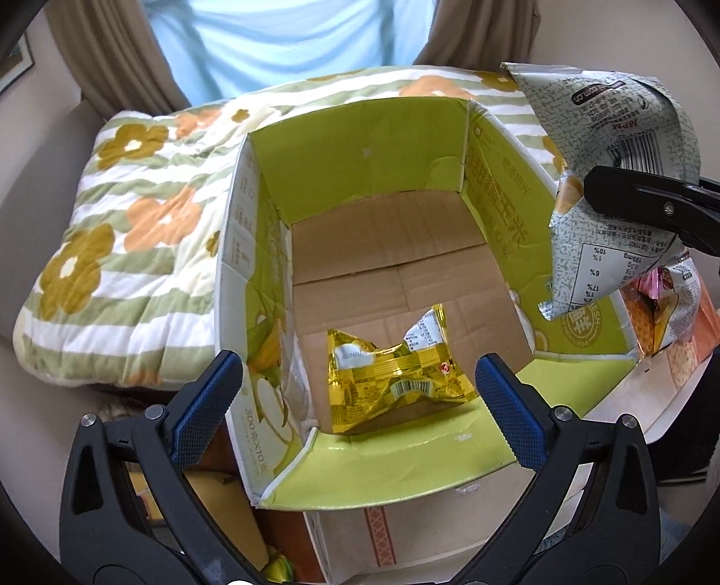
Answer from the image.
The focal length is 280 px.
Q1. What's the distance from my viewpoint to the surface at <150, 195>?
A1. ~615 millimeters

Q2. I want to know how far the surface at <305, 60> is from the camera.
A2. ~1029 millimeters

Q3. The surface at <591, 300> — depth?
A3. ~85 millimeters

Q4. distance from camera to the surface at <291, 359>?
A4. ~230 millimeters

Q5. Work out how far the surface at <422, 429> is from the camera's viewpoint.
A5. ~194 millimeters

